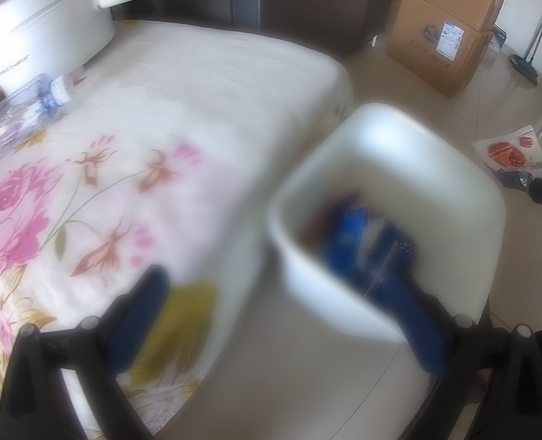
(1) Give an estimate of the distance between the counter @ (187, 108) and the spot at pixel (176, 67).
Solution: 7.9 cm.
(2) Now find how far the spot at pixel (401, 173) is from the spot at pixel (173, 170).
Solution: 29.4 cm.
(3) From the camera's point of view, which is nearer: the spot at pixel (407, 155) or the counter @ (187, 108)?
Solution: The counter @ (187, 108).
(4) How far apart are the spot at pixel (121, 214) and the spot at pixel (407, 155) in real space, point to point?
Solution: 32.0 cm.
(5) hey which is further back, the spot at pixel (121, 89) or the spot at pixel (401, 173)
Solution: The spot at pixel (401, 173).
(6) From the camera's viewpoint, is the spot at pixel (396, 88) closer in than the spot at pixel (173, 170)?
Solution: No.
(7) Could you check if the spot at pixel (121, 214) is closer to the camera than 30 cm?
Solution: Yes.
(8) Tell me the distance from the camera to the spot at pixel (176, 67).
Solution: 22.3 cm.
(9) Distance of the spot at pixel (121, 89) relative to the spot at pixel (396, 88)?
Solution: 79.6 cm.
